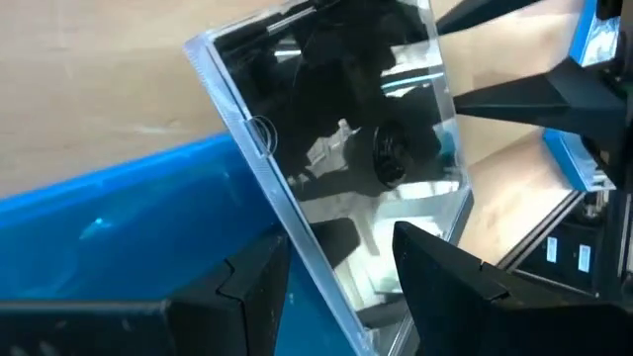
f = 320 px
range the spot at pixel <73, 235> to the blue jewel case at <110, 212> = 0.011 m
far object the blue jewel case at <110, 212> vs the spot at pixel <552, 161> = the spot at pixel <552, 161>
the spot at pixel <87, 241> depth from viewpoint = 0.094 m
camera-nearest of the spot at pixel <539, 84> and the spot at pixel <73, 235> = the spot at pixel <73, 235>
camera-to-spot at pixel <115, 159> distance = 0.097 m
